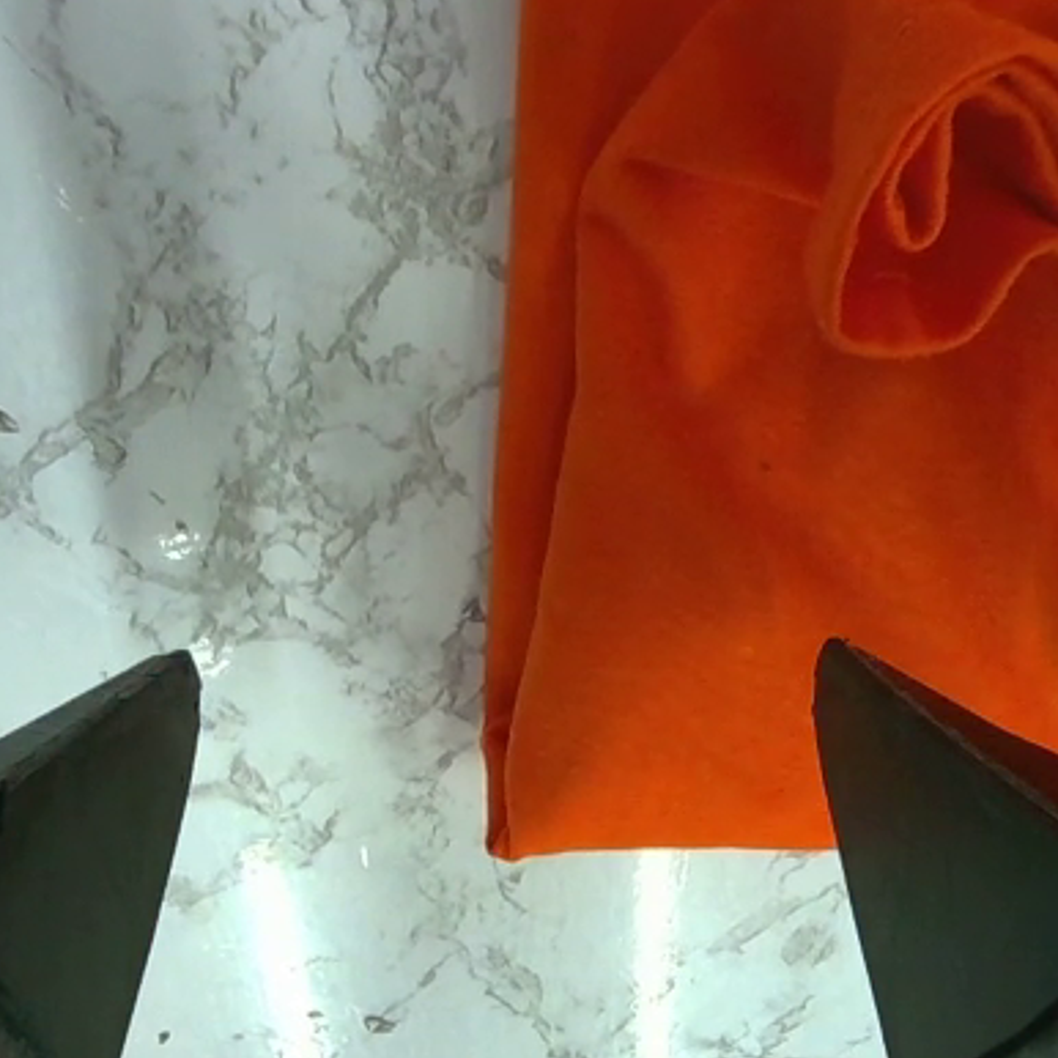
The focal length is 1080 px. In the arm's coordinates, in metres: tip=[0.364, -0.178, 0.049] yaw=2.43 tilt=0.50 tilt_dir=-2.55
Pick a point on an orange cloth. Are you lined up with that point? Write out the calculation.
Orange cloth: at (941, 335)
Spot straight below the gripper: (474, 569)
Error right in the picture ≈ 0.046 m
Error up in the picture ≈ 0.050 m
Picture right, in the arm's axes = (cos(yaw), sin(yaw)) = (cos(2.43), sin(2.43)) = (-0.757, 0.653)
Picture up, in the arm's axes = (-sin(yaw), cos(yaw)) = (-0.653, -0.757)
Move = error right × picture right + error up × picture up = 0.046 × (-0.757, 0.653) + 0.050 × (-0.653, -0.757) = (-0.067, -0.008) m
Target = tip + move = (0.364, -0.178) + (-0.067, -0.008) = (0.297, -0.186) m
Distance to move = √((-0.067)² + (-0.008)²) = 0.067 m
Lined up (within 0.02 m)? 0.067 ≥ 0.02, so no
